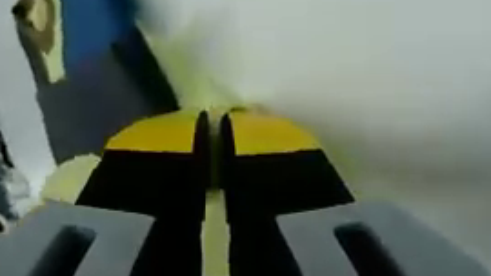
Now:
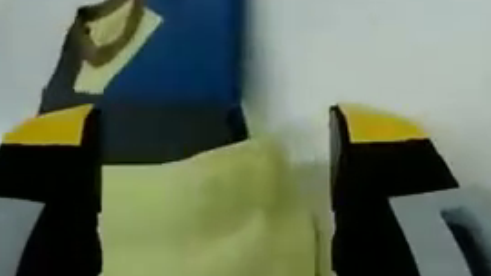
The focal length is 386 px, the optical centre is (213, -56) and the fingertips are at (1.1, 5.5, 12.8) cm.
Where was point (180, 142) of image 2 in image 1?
[122, 84]
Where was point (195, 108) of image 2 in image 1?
[116, 49]
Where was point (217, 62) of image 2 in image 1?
out of view
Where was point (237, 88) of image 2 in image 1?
[131, 14]
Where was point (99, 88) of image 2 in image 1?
[61, 70]
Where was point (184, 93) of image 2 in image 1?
[99, 43]
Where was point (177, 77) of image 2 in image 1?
[93, 28]
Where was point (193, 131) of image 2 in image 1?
[124, 70]
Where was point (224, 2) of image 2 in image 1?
out of view
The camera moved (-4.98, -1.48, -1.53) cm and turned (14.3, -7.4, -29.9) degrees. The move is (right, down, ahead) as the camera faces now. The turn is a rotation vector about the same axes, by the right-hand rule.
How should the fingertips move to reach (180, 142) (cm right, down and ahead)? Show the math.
Match in image 1: (122, 84)
Lens distortion: too large to triangulate
Estimated depth ≈ 17.7 cm
Right of the camera ≈ -1.6 cm
Down from the camera ≈ 10.1 cm
From the fingertips = (right, down, depth) − fingertips = (-1.6, 10.1, 17.7) − (1.1, 5.5, 12.8) = (-2.7, 4.6, 4.9) cm
Between the fingers? no
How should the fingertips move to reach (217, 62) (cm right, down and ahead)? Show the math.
Match in image 1: out of view, so can't triangulate
Estimated depth ≈ 18.6 cm
Right of the camera ≈ 0.2 cm
Down from the camera ≈ 5.9 cm
From the fingertips = (right, down, depth) − fingertips = (0.2, 5.9, 18.6) − (1.1, 5.5, 12.8) = (-0.9, 0.4, 5.8) cm
Between the fingers? no
